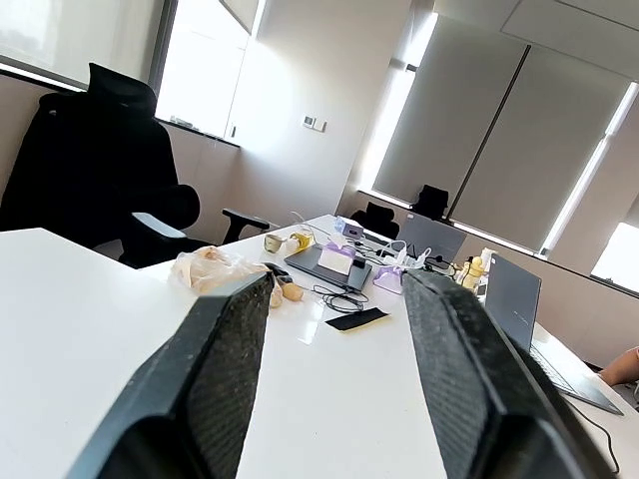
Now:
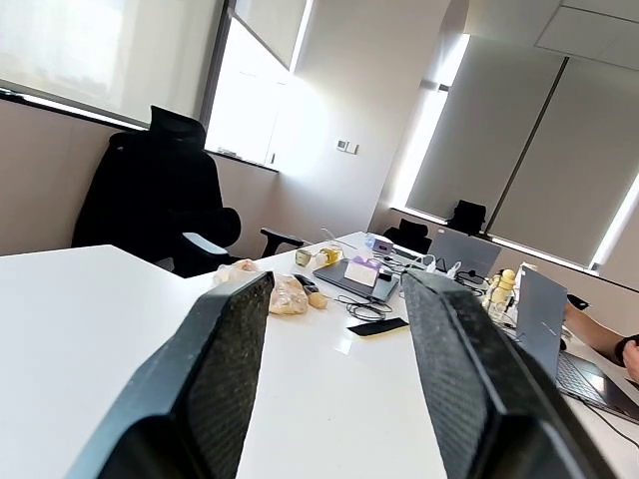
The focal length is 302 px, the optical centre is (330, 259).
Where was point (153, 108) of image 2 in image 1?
[92, 65]
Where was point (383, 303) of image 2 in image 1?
[359, 293]
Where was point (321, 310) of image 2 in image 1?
[297, 303]
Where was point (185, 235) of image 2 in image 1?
[135, 215]
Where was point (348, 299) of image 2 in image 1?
[324, 290]
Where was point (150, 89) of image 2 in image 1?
[88, 44]
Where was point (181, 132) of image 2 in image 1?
[127, 96]
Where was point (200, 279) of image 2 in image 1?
[156, 270]
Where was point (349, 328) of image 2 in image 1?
[328, 322]
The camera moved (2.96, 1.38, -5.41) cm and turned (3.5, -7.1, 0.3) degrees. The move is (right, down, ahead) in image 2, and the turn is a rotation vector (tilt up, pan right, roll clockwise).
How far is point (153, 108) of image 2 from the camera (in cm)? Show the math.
Match in image 1: (92, 65)
Lens distortion: small
Corrected for the turn = (92, 65) rotated by (-3.5, 7.1, -0.3) degrees = (153, 105)
Parallax in y = 105 - 108 = -3 px, too small to triangulate
Estimated depth ≈ 121.5 cm
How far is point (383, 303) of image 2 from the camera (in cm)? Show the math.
Match in image 1: (359, 293)
Lens distortion: small
Corrected for the turn = (359, 293) rotated by (-3.5, 7.1, -0.3) degrees = (398, 312)
Parallax in x = 398 - 383 = 15 px
Pixels from centre = 398 - 330 = 68 px
Depth = (focal length * move right - pixels from centre * move ahead) / parallax = (302 * 2.96 - 68 * (-5.41)) / 15 = (893.92 - (-367.88)) / 15 = 1261.8 / 15 = 84.1 cm
